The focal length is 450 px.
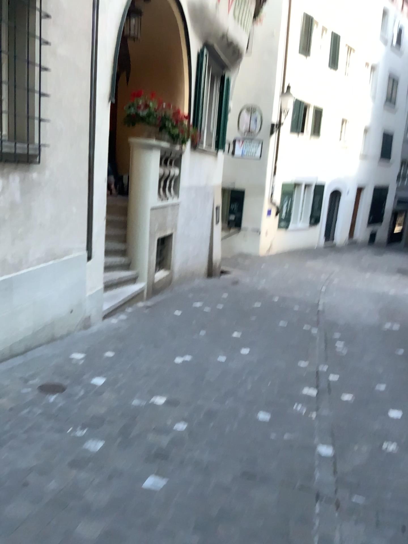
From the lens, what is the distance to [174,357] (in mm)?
4098

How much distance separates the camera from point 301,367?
14.0 feet

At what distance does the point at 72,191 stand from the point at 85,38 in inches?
52.5

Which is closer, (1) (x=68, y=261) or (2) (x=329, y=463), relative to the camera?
(2) (x=329, y=463)

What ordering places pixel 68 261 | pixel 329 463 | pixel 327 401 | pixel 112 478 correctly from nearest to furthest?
pixel 112 478, pixel 329 463, pixel 327 401, pixel 68 261

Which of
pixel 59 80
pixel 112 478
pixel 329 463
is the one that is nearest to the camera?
pixel 112 478

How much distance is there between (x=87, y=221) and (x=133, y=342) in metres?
1.28

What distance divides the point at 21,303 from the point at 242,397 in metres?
1.85

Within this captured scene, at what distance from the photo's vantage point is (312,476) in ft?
7.88

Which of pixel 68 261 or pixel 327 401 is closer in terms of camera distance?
pixel 327 401

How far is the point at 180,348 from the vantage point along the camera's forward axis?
4379mm

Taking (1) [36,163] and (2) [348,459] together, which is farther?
(1) [36,163]

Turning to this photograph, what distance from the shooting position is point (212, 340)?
482cm

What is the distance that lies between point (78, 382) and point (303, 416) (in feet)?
5.27

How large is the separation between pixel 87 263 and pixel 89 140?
3.98ft

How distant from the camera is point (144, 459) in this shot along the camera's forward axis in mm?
2348

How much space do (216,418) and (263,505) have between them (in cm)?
89

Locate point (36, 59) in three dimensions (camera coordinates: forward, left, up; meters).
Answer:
(3.47, 1.28, 1.58)

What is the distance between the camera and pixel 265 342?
497 centimetres

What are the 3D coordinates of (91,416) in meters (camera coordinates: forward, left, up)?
(2.73, 0.67, -0.90)

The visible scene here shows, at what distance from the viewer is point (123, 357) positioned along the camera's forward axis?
391 centimetres

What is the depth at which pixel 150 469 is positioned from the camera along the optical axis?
7.42 ft

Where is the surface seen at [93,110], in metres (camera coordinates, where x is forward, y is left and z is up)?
(4.37, 1.05, 1.50)
